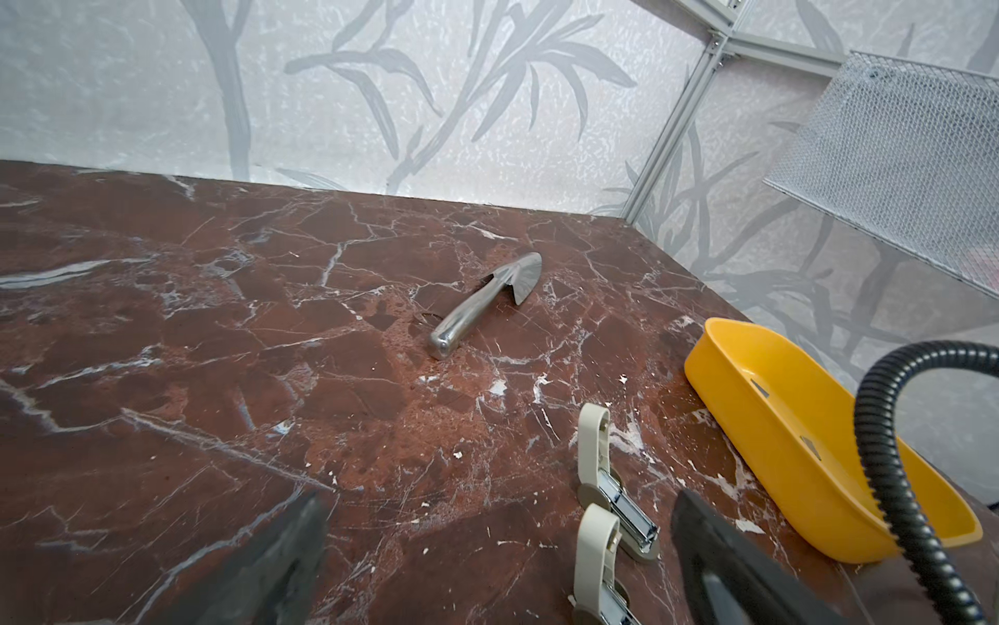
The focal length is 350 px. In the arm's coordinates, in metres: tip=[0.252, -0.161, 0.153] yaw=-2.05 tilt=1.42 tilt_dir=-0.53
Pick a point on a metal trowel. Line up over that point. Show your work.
Metal trowel: pixel (487, 302)
Spot straight below the gripper: below the picture
Error right in the picture ~ 0.029 m
Error up in the picture ~ 0.264 m
Picture right, in the arm's axes = (cos(yaw), sin(yaw)) = (cos(-2.05), sin(-2.05)) = (-0.461, -0.887)
Picture up, in the arm's axes = (-sin(yaw), cos(yaw)) = (0.887, -0.461)
Move = error right * picture right + error up * picture up = 0.029 * (-0.461, -0.887) + 0.264 * (0.887, -0.461) = (0.221, -0.147) m
Target = tip + move = (0.252, -0.161) + (0.221, -0.147) = (0.473, -0.308) m
Distance to move = sqrt(0.221**2 + (-0.147)**2) = 0.265 m
Lined up before the move (within 0.02 m)? 0.265 >= 0.02, so no
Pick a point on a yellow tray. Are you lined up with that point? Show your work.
Yellow tray: pixel (783, 433)
Spot straight below the gripper: below the picture
Error right in the picture ~ 0.302 m
Error up in the picture ~ 0.148 m
Picture right, in the arm's axes = (cos(yaw), sin(yaw)) = (cos(-2.05), sin(-2.05)) = (-0.461, -0.887)
Picture up, in the arm's axes = (-sin(yaw), cos(yaw)) = (0.887, -0.461)
Move = error right * picture right + error up * picture up = 0.302 * (-0.461, -0.887) + 0.148 * (0.887, -0.461) = (-0.008, -0.336) m
Target = tip + move = (0.252, -0.161) + (-0.008, -0.336) = (0.244, -0.497) m
Distance to move = sqrt((-0.008)**2 + (-0.336)**2) = 0.336 m
Lined up (within 0.02 m)? 0.336 >= 0.02, so no
